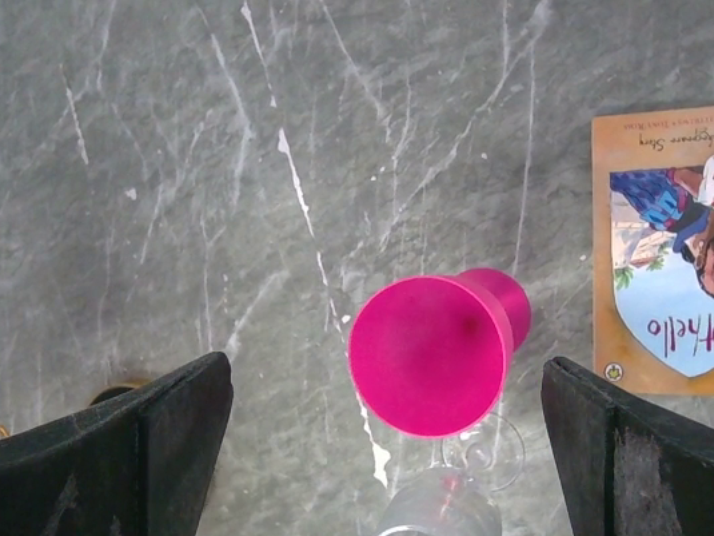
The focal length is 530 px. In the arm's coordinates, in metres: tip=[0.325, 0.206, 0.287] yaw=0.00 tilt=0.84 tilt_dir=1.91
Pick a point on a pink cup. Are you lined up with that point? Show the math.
Pink cup: pixel (437, 340)
Where the gripper would land if lowered straight down: (489, 312)
Offset right in the picture ≈ -0.045 m
Offset up in the picture ≈ -0.026 m
Picture right, in the arm's axes = (cos(yaw), sin(yaw)) = (cos(0.00), sin(0.00)) = (1.000, 0.000)
Picture up, in the arm's axes = (-sin(yaw), cos(yaw)) = (0.000, 1.000)
Move = offset right · picture right + offset up · picture up = -0.045 · (1.000, 0.000) + (-0.026) · (0.000, 1.000) = (-0.045, -0.026) m
Goal = tip + move = (0.325, 0.206) + (-0.045, -0.026) = (0.280, 0.180) m
Distance to move = √((-0.045)² + (-0.026)²) = 0.052 m
Lined up (within 0.02 m)? 0.052 ≥ 0.02, so no
